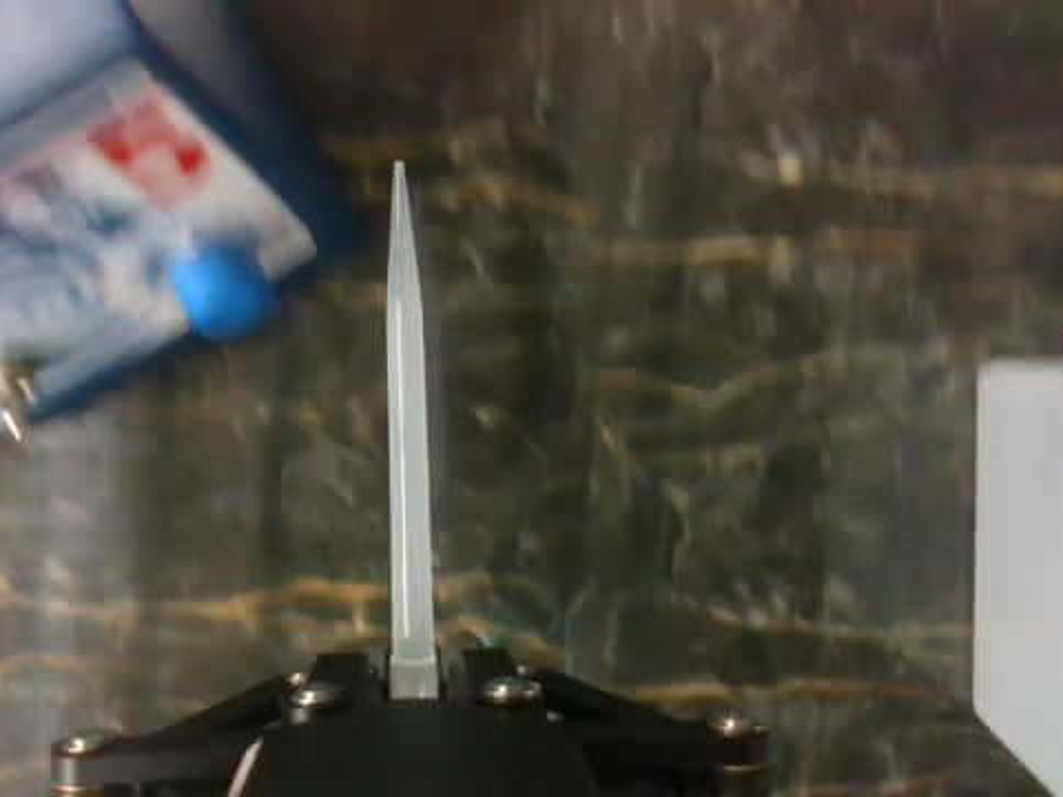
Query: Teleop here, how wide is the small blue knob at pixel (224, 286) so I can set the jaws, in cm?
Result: 2.1cm
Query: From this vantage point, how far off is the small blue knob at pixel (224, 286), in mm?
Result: 245mm
